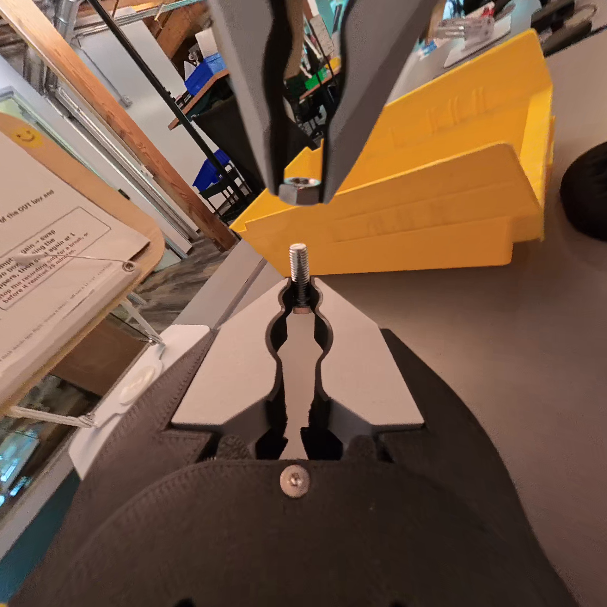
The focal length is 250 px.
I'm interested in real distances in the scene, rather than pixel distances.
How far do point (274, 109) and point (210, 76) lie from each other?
2454mm

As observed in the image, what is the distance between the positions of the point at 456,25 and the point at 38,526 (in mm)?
1530

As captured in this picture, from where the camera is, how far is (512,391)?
14.6 centimetres

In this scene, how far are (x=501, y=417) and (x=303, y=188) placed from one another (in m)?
0.159

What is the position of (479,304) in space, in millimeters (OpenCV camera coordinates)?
(132, 1, 191)

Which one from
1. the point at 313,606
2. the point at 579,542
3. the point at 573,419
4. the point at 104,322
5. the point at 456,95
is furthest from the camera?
the point at 104,322

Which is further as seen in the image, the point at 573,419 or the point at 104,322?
the point at 104,322

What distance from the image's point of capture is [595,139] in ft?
0.790

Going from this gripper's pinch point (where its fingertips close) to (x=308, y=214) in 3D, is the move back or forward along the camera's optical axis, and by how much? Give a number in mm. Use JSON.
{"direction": "forward", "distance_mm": 87}

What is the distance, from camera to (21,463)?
192.5cm

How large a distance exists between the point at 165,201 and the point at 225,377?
507.5 centimetres

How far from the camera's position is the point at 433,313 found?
8.13 inches

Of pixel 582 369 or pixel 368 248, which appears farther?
pixel 368 248

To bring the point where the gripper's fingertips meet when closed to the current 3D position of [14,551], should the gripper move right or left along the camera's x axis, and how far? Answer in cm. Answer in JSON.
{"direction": "left", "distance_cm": 32.1}

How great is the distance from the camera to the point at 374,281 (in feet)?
0.886

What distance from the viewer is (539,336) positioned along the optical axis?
0.157 metres

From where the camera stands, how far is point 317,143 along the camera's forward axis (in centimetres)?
455.5

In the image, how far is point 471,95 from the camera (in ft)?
0.895

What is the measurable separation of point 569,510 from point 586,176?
0.231 metres

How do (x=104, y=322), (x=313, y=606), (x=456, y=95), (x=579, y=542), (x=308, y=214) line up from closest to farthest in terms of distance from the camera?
1. (x=313, y=606)
2. (x=579, y=542)
3. (x=308, y=214)
4. (x=456, y=95)
5. (x=104, y=322)

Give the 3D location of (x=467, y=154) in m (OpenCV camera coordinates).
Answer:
(0.093, -0.085, 0.145)

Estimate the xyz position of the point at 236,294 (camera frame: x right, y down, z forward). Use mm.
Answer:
(-112, -15, 428)

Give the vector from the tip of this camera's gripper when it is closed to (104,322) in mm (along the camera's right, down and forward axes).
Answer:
(-1726, 183, 2057)

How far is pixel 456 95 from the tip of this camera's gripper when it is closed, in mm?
299

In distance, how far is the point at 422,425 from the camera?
0.064 metres

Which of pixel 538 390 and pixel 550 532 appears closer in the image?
pixel 550 532

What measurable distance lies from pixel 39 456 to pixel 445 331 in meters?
2.998
